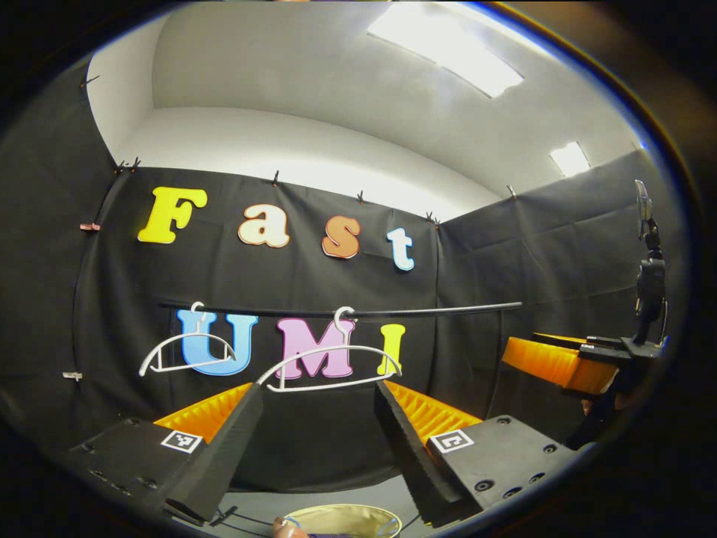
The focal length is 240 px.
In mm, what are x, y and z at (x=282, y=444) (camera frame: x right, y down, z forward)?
(-265, 812, 681)

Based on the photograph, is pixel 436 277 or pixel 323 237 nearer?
pixel 323 237

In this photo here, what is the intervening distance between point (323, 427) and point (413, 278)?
0.97 metres

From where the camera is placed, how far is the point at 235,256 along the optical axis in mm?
899

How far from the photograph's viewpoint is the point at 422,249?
143.5 centimetres

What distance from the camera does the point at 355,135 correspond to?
6.709 feet

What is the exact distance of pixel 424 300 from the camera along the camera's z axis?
51.20 inches

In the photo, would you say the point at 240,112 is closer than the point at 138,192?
No

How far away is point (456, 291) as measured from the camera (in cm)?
125.5

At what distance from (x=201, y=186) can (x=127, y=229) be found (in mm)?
433

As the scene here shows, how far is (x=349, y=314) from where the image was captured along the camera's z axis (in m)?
0.48

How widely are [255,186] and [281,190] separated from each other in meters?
0.14

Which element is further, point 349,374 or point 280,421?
point 349,374

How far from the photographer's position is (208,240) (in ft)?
2.80

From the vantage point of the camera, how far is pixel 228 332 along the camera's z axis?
0.80 meters

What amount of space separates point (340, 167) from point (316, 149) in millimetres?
295

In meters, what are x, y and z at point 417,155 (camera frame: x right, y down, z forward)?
(0.685, -1.364, 2.260)
